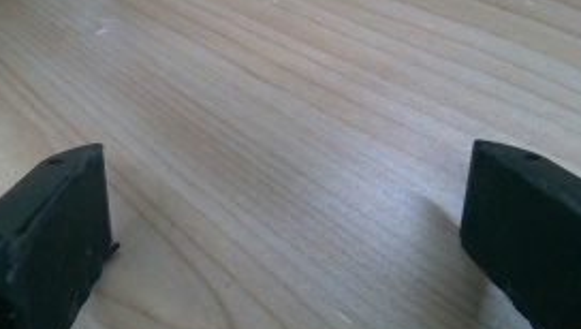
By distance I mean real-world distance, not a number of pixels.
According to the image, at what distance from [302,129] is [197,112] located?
0.087ft

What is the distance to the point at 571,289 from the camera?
0.069m

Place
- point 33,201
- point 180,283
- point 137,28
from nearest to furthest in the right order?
1. point 33,201
2. point 180,283
3. point 137,28

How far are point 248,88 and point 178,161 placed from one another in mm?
27

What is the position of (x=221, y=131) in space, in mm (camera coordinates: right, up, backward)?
(-17, 8, -113)

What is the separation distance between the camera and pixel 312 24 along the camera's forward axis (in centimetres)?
13.1

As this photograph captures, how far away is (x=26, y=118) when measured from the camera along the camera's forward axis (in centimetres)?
11.0

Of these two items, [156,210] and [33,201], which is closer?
[33,201]

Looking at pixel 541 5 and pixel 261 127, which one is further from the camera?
pixel 541 5

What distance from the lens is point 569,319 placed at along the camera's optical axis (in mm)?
70

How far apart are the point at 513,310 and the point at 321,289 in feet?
0.129

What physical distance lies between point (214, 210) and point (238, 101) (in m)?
0.030

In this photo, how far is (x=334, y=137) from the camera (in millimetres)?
115

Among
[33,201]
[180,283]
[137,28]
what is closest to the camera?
[33,201]

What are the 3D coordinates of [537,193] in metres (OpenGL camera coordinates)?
(0.037, -0.004, -0.074)

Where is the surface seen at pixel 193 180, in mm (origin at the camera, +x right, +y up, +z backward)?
(-23, -4, -107)

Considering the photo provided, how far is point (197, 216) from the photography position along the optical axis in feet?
0.340

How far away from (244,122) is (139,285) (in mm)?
45

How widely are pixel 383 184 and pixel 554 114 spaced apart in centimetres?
5.0

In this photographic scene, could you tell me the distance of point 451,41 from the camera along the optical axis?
0.132 metres

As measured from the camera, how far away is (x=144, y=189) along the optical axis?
0.345 feet

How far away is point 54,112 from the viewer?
0.112 metres

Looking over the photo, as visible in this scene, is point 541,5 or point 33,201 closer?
point 33,201
